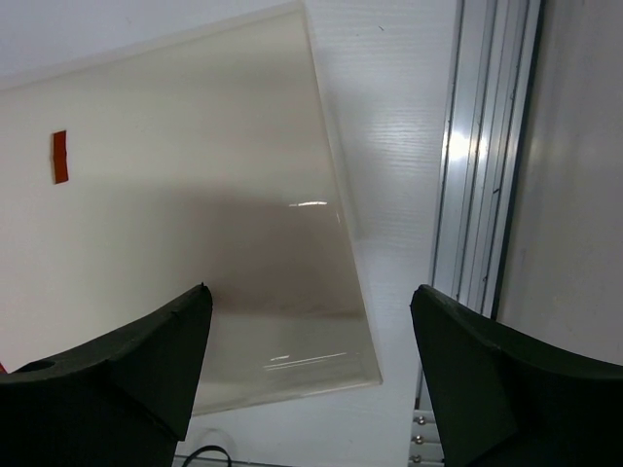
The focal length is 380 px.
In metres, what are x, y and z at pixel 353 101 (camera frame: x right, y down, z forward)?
(0.034, -0.131, 0.367)

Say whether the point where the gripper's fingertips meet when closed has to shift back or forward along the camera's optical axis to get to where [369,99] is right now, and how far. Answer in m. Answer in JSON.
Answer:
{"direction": "forward", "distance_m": 0.217}

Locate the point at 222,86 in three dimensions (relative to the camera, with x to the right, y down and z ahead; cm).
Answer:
(-3.7, -5.8, 14.5)

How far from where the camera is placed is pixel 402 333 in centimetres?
42.7

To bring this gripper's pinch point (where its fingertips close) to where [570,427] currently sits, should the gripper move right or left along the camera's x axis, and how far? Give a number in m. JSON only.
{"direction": "right", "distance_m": 0.042}

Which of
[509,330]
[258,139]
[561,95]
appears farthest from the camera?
[561,95]

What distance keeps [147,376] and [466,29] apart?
386 mm

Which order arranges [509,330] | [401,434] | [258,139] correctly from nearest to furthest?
[509,330], [258,139], [401,434]

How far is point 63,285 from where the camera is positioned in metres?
0.153

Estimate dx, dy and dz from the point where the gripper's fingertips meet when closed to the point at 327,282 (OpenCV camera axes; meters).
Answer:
(0.006, -0.005, -0.002)

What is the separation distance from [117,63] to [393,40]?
0.266 meters

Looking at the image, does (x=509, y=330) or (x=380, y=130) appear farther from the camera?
(x=380, y=130)

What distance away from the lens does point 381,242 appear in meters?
0.402

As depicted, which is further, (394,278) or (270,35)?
(394,278)

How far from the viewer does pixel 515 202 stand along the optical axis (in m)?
0.421

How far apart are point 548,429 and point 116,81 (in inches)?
7.13

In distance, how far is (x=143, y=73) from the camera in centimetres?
15.5

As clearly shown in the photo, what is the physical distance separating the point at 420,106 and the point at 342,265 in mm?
272

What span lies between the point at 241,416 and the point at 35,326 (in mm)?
364

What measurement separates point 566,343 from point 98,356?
0.381 m

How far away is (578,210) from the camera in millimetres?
332

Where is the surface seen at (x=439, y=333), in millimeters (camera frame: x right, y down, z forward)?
(37, 29, 118)

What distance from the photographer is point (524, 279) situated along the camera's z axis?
1.344 ft

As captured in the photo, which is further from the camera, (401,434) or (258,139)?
(401,434)

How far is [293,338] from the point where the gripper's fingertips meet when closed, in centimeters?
2.4

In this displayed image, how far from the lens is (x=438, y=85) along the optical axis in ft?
1.172

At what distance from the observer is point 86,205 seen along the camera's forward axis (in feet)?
0.483
